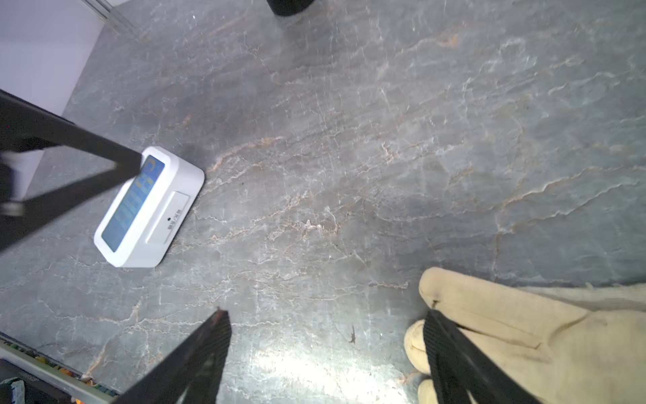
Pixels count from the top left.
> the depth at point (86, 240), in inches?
Estimated at 14.1 in.
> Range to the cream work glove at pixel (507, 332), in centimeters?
The depth is 16.0 cm.
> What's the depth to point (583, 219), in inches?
It's roughly 6.9 in from the lens.
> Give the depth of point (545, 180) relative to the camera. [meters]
0.190 m from the camera.
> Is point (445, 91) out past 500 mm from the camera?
No.
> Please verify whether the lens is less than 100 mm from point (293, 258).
No.
